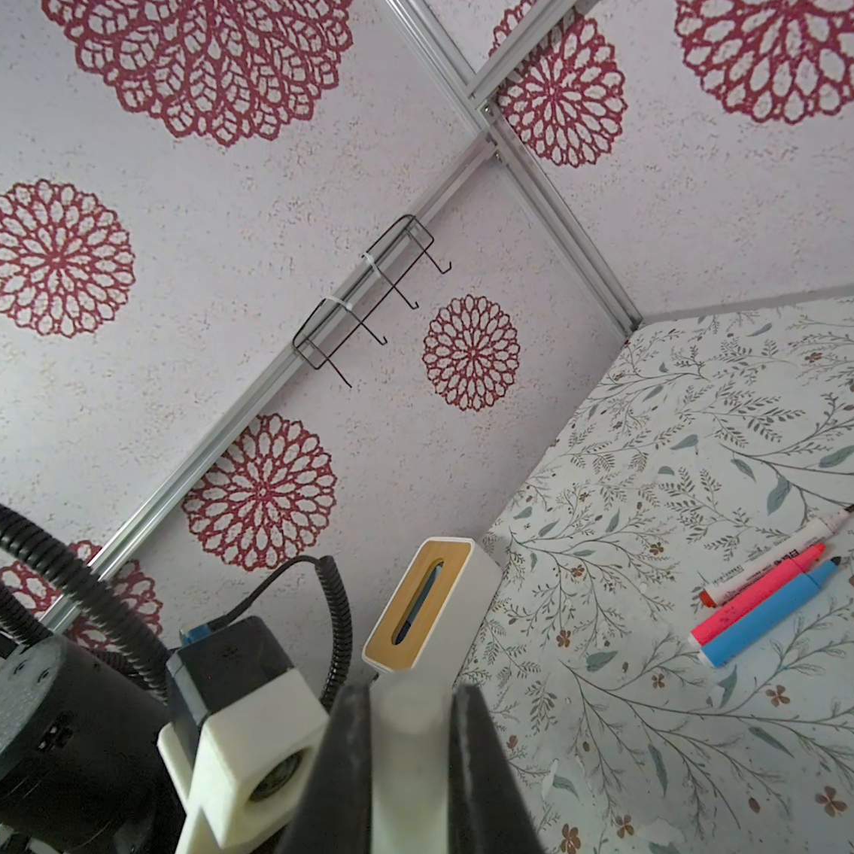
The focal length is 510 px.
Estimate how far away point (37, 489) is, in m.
0.61
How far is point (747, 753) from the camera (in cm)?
34.2
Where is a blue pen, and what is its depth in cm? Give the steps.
Pixel: (805, 585)
Opposite edges: (706, 661), (840, 560)
Size in pixels = √((840 − 706)² + (661 − 560)²) = 168 px
True size ≈ 11.9 cm
Distance from the camera = focal length × true size / size in pixels = 510 × 11.9 / 168 = 36.1 cm
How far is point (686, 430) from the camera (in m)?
0.58
